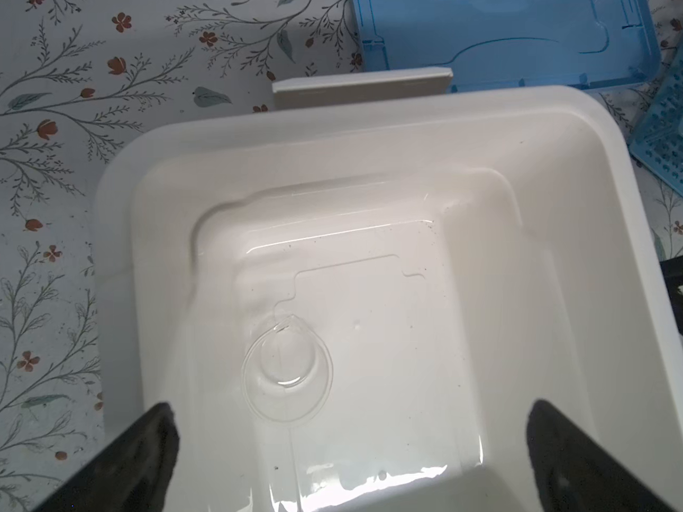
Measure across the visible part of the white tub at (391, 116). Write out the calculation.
Physical size ~ 23.9 cm
Opposite edges: (99, 343), (670, 310)
Apparent size = sqrt((670 - 99)**2 + (343 - 310)**2) = 572 px
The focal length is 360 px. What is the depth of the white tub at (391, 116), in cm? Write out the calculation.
Depth = focal length * physical size / apparent size = 360 * 23.9 / 572 = 15.0 cm
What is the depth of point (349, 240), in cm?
31.9
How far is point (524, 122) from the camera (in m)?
0.18
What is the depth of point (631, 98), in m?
0.40
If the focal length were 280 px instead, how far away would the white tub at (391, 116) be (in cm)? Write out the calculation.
Depth = focal length * physical size / apparent size = 280 * 23.9 / 572 = 11.7 cm
